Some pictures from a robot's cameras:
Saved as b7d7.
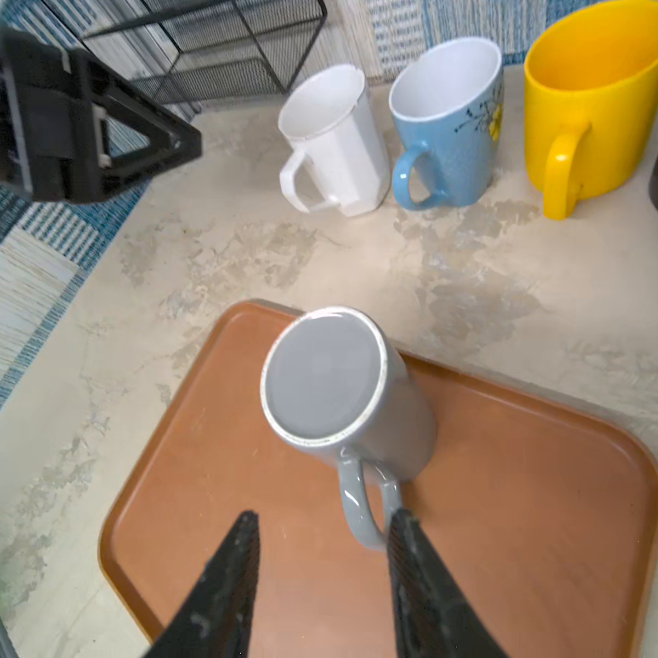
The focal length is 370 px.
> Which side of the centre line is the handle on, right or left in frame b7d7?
Right.
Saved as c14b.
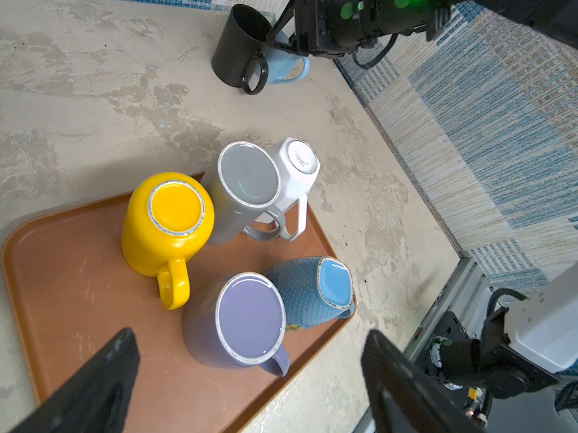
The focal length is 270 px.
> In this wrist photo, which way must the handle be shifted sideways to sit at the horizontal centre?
Right.
